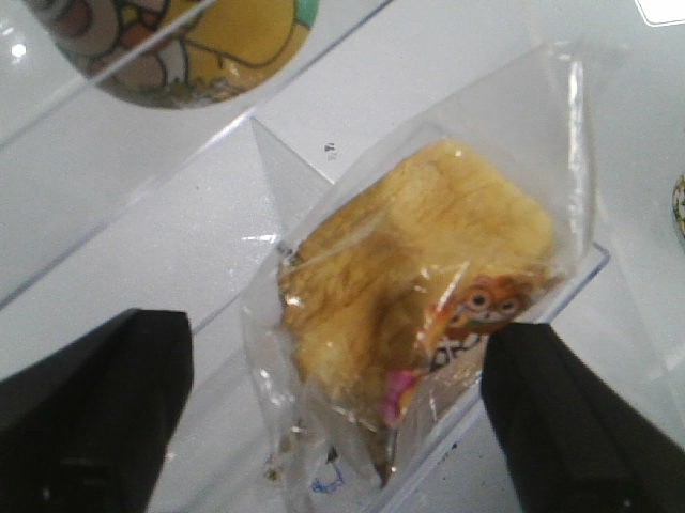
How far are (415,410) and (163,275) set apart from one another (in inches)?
9.26

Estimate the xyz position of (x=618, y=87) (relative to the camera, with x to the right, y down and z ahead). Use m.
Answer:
(0.183, -0.097, 0.352)

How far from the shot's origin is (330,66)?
38.1 cm

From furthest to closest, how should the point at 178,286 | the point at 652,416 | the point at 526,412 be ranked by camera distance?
the point at 178,286 → the point at 652,416 → the point at 526,412

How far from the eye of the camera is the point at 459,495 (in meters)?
0.255

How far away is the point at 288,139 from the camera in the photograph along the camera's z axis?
356mm

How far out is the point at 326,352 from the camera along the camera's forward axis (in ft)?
0.387

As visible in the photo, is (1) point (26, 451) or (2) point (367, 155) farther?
(2) point (367, 155)

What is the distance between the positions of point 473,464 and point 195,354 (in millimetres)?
159

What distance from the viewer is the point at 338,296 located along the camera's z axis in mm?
121

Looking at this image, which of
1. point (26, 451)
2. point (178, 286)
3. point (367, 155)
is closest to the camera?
point (26, 451)

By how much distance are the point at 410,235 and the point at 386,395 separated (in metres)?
0.036

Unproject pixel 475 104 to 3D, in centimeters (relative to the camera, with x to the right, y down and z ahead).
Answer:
(8.9, -8.7, 35.6)

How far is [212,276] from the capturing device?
0.317 metres

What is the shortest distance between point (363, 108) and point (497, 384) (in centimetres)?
28.5

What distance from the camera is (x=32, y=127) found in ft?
1.252

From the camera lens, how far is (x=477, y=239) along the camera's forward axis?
118mm

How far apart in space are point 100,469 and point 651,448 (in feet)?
0.246

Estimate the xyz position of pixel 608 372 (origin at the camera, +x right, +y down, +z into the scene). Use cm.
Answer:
(13.6, 7.2, 27.1)

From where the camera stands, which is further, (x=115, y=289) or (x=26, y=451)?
(x=115, y=289)

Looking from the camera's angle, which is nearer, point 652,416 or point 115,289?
point 652,416

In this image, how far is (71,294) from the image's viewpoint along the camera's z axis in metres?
0.321
